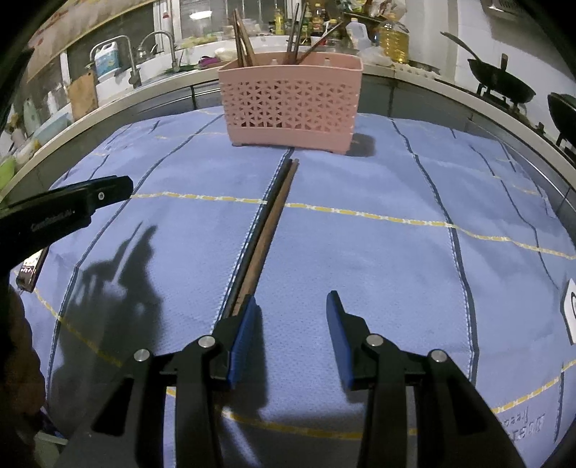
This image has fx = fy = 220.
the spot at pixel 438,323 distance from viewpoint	11.0 centimeters
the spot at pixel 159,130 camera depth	33.5 centimeters
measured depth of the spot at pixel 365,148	25.0 centimeters
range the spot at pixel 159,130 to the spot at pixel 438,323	49.8 centimeters
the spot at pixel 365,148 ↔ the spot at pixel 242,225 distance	18.9 centimeters
